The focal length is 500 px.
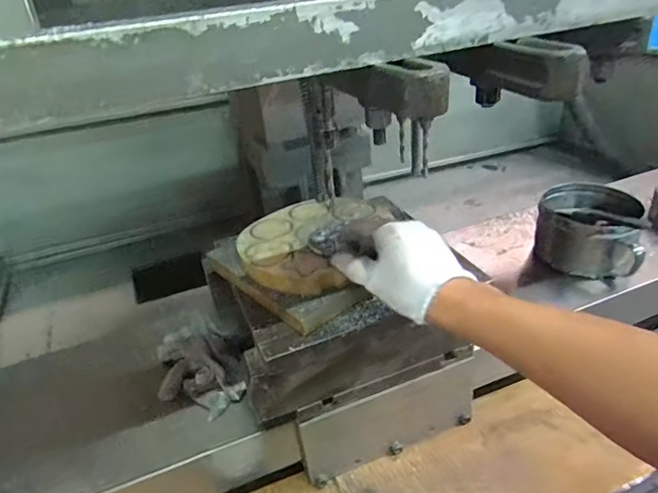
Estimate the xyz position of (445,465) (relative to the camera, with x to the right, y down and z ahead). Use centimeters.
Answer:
(13.1, 24.6, 55.8)

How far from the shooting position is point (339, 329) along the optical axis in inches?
18.92

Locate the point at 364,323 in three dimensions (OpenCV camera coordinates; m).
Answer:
(0.035, 0.075, 0.483)

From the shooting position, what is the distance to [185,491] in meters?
0.533

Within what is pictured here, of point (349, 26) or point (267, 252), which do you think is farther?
point (267, 252)

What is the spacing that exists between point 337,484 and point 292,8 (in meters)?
0.492

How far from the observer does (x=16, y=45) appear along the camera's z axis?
234 mm

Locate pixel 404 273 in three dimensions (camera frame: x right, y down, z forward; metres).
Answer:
(0.065, 0.023, 0.426)

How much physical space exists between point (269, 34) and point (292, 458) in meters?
0.463

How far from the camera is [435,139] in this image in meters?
1.439

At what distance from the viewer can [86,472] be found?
1.602ft

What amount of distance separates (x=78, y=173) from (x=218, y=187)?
0.298m

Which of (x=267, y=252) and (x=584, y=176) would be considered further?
(x=584, y=176)

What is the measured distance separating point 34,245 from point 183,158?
1.222ft

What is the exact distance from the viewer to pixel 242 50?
0.275m

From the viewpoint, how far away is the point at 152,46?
0.257 metres

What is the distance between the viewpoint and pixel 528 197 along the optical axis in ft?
3.714

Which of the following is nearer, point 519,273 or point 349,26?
point 349,26

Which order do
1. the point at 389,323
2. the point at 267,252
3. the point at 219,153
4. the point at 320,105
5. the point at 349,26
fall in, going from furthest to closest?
the point at 219,153 > the point at 267,252 > the point at 389,323 > the point at 320,105 > the point at 349,26

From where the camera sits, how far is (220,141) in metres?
1.106

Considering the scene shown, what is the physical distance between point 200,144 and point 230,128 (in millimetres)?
81

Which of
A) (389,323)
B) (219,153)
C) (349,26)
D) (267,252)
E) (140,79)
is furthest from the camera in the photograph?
(219,153)

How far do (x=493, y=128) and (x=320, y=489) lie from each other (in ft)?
3.522
